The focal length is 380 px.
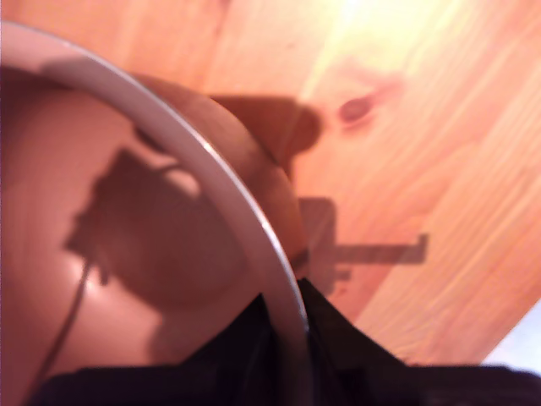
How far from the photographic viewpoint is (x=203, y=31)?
0.195m

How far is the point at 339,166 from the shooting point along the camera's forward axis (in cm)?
21.7

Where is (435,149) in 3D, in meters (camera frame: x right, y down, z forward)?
(0.088, -0.028, 0.208)

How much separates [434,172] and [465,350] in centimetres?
12.6

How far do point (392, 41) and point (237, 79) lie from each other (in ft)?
0.264

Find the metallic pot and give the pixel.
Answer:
(127, 255)

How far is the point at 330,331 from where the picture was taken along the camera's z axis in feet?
0.303

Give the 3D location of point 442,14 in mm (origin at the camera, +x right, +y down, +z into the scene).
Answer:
(81, -89, 184)

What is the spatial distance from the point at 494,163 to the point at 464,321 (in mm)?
104

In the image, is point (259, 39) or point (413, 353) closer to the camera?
point (259, 39)

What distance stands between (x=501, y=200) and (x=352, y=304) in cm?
10.7

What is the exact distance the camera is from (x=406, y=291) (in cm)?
24.2

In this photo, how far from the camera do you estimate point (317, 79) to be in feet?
0.656

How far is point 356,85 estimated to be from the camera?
20.0 centimetres

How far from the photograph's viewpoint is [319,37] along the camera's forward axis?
0.631 ft

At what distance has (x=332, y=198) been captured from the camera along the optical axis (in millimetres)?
224
